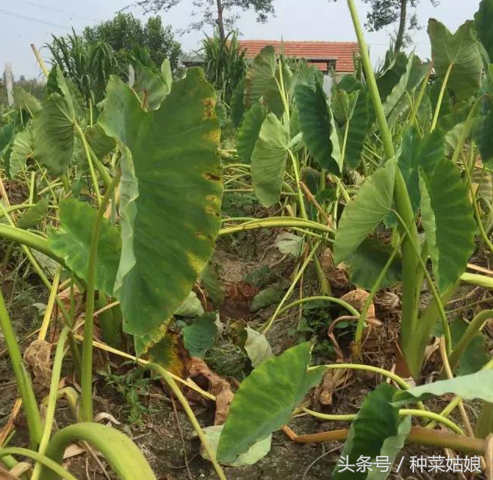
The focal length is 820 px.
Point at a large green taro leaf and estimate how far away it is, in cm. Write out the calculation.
Pixel: (164, 195)
Endpoints: (155, 327), (190, 69)
Size in pixels = √((190 - 155)² + (327 - 69)²) = 260 px
True size ≈ 49.8 cm
Depth = focal length · true size / size in pixels = 820 · 49.8 / 260 = 157.1 cm
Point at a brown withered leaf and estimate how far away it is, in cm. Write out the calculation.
Pixel: (214, 388)
Endpoints: (194, 356), (227, 415)
Size in pixels = √((227 - 194)² + (415 - 356)²) = 68 px
True size ≈ 13.6 cm
Depth = focal length · true size / size in pixels = 820 · 13.6 / 68 = 164.0 cm
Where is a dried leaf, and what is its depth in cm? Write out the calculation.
Pixel: (242, 458)
Endpoints: (207, 441), (266, 454)
Size in pixels = √((266 - 207)² + (454 - 441)²) = 60 px
True size ≈ 11.7 cm
Depth = focal length · true size / size in pixels = 820 · 11.7 / 60 = 159.9 cm
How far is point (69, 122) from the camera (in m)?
1.688
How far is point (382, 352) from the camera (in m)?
1.687
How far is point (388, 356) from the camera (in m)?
1.688
